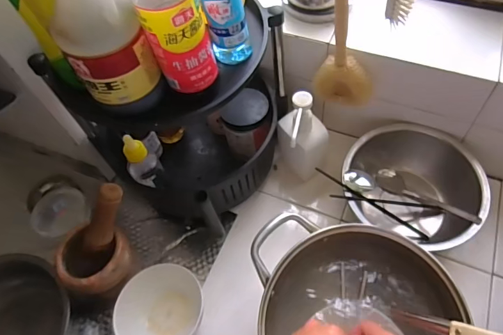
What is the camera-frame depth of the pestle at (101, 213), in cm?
54.5
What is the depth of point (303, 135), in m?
0.622
